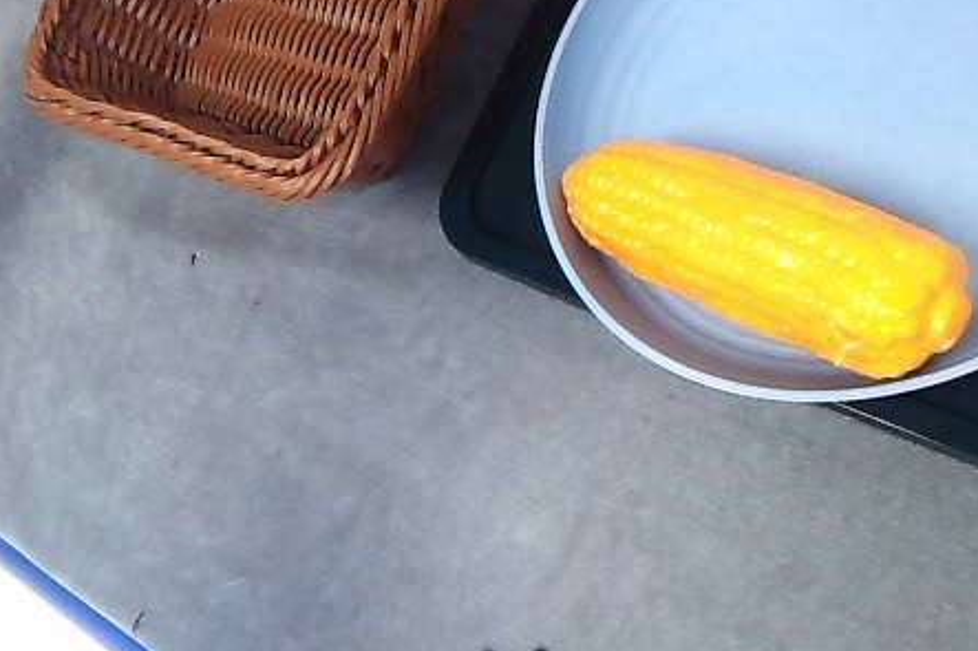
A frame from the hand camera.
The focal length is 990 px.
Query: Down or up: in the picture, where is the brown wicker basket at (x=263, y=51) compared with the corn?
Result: up
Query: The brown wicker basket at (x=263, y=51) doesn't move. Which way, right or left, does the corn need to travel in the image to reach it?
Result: left
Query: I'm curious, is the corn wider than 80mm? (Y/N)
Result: N
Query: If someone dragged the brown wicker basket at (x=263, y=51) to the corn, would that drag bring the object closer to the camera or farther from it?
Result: closer
